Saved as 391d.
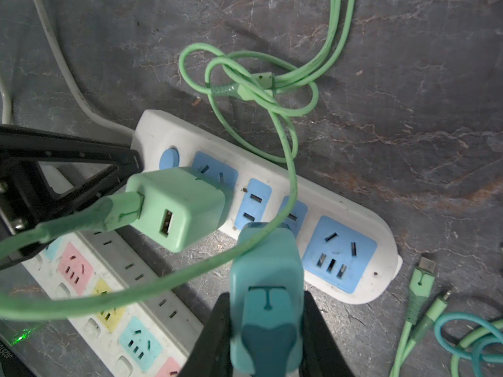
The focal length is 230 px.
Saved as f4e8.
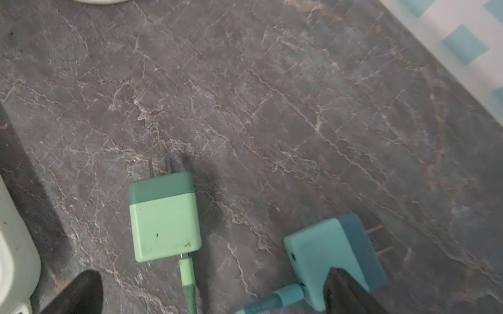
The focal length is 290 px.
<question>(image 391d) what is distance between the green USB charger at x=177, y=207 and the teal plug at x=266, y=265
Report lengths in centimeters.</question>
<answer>It comes to 6.2 cm.</answer>
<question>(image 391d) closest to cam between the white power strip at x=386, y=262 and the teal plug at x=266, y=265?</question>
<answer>The teal plug, I think.</answer>
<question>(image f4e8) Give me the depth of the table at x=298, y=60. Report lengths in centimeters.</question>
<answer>Looks like 24.4 cm.</answer>
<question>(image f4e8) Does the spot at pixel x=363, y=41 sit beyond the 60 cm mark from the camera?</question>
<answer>No.</answer>
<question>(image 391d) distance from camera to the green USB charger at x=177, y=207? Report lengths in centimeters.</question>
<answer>The camera is 11.9 cm from the green USB charger at x=177, y=207.</answer>
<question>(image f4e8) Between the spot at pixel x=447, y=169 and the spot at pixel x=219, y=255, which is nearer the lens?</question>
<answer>The spot at pixel x=219, y=255, by the look of it.</answer>
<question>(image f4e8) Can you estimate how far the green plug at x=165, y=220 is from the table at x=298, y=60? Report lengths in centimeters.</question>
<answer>16.2 cm</answer>
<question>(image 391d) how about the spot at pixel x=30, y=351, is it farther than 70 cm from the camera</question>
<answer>No.</answer>
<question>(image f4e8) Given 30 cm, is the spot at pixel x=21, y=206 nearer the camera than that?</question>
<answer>Yes.</answer>
